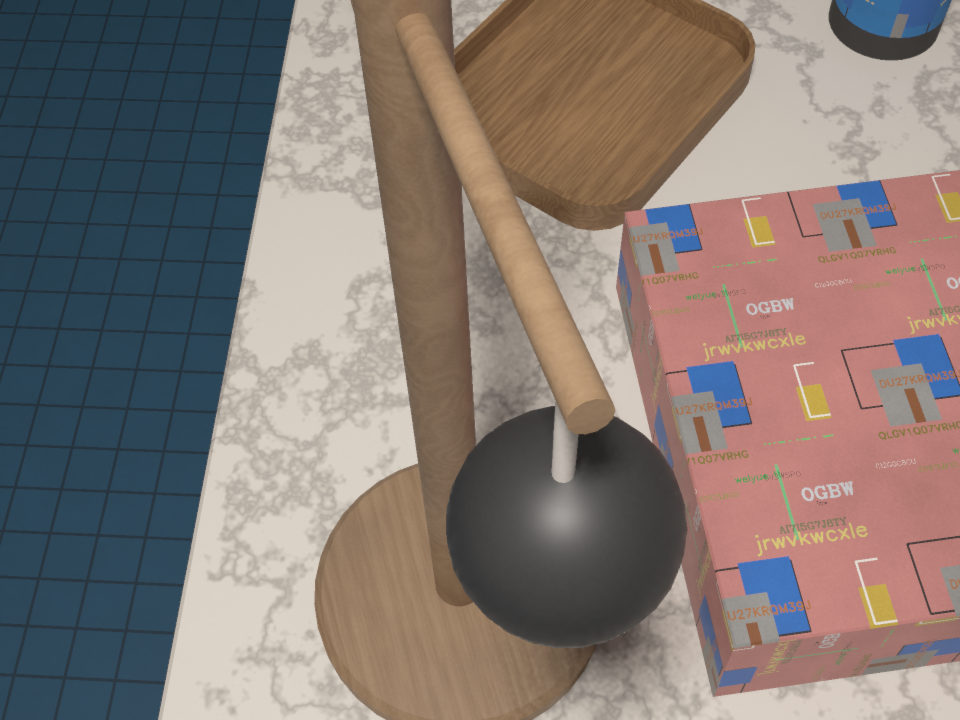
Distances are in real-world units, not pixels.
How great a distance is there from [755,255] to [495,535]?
32.3 centimetres

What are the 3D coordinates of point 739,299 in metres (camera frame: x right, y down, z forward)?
(0.098, -0.023, 0.485)

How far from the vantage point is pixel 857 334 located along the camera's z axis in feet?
1.56

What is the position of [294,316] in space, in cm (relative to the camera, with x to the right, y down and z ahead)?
(-8.0, -1.9, 55.1)

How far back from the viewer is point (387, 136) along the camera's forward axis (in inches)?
9.90

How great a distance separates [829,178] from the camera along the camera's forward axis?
0.58 metres

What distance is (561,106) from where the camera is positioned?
0.61 m

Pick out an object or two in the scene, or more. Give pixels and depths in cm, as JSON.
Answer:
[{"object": "ball", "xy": [566, 533], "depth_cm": 19.3}]

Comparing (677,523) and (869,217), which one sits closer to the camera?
(677,523)

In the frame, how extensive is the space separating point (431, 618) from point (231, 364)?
0.15 m

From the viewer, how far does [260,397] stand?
0.53m

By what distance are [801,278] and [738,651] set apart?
0.492 ft

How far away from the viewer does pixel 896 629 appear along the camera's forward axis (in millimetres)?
421

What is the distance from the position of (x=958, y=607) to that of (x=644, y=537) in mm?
264

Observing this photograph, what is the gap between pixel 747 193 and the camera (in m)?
0.58

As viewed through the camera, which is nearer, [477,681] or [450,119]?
[450,119]

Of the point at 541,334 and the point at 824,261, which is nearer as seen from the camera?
the point at 541,334

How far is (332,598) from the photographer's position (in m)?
0.47
